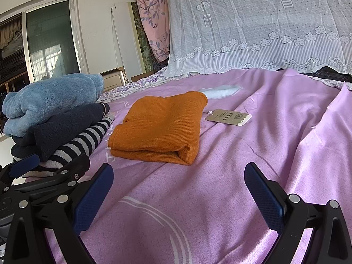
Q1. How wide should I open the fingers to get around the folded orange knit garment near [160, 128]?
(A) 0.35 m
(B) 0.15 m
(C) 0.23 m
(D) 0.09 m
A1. (B) 0.15 m

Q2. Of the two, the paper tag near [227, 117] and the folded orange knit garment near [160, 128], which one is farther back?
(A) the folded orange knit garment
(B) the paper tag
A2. (B) the paper tag

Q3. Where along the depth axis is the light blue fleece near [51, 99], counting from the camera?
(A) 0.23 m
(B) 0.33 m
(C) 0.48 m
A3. (A) 0.23 m

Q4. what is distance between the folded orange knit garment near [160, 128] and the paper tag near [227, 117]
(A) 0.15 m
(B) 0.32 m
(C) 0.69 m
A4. (A) 0.15 m

